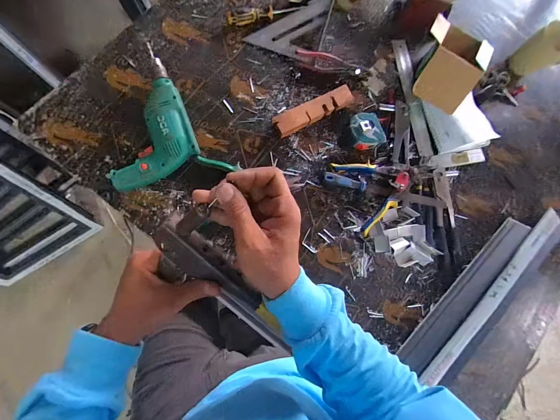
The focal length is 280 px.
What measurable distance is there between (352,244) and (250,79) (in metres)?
0.452

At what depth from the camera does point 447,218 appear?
65.7cm

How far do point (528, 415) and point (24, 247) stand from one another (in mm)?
2605

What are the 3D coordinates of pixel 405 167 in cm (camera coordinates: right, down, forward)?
(29.7, -10.1, 65.2)

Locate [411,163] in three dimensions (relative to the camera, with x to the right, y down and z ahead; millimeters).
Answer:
(322, -114, 677)

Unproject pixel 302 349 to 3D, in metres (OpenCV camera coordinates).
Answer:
(0.024, 0.150, 0.299)

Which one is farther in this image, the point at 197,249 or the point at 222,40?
the point at 222,40

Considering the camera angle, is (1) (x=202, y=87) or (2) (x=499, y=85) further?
(2) (x=499, y=85)

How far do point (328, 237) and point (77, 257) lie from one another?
1.174 meters

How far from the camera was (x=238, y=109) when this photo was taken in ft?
2.072

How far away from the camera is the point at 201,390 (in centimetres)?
44.6

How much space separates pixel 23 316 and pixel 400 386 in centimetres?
152.7

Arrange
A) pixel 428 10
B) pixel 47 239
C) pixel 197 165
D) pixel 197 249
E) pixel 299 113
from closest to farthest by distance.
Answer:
1. pixel 197 249
2. pixel 197 165
3. pixel 299 113
4. pixel 428 10
5. pixel 47 239

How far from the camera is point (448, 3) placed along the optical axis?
0.671 meters

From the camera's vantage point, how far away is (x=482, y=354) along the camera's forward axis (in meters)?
0.631

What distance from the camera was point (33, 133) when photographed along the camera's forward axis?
0.547 meters

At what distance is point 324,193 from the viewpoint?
63.6cm

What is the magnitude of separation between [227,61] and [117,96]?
9.95 inches

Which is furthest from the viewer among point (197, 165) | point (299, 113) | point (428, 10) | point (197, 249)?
point (428, 10)

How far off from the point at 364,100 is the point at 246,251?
58.2 cm

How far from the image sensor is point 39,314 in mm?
1200

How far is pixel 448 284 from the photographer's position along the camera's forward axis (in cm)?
64.7

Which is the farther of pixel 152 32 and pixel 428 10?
pixel 428 10
